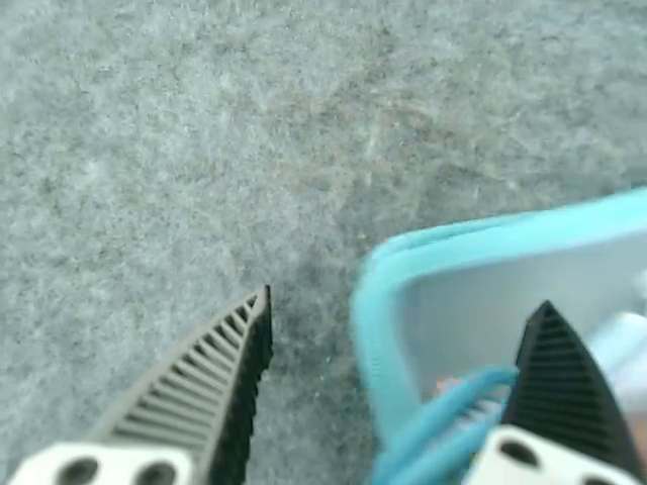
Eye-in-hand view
The depth of the spot at (69, 68) is 17 cm.
From the lens, the spot at (237, 287) is about 15 cm away.
Depth comparison of the spot at (273, 313) and the spot at (139, 424): the farther is the spot at (273, 313).
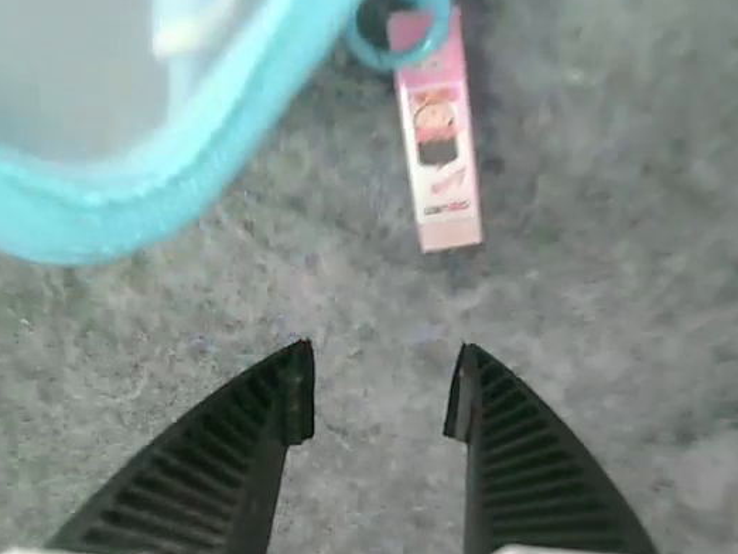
The depth of the pink tag located at (438, 153) is 16 cm.
From the lens, the spot at (424, 553) is about 22 cm away.
Depth comparison of the spot at (37, 532) and the spot at (584, 544): the farther is the spot at (37, 532).
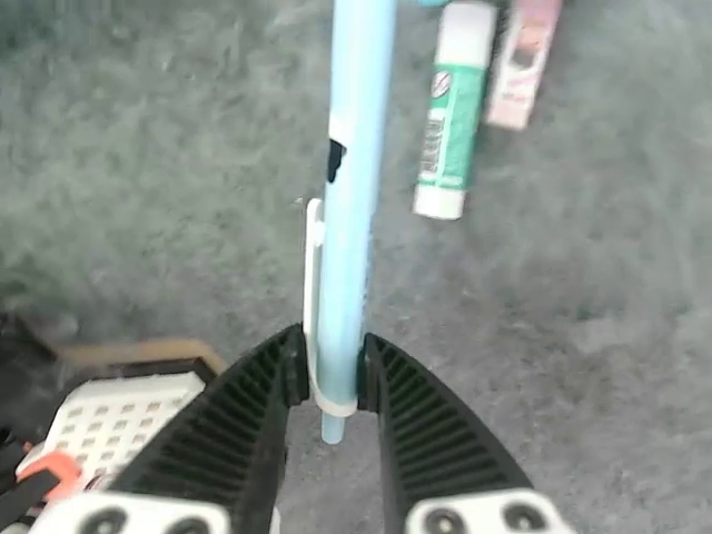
The depth of the light blue pen located at (354, 189) is 10 cm.
From the lens, the spot at (338, 223) is about 11 cm away.
Depth comparison of the spot at (671, 456) and the spot at (10, 477): the farther is the spot at (671, 456).
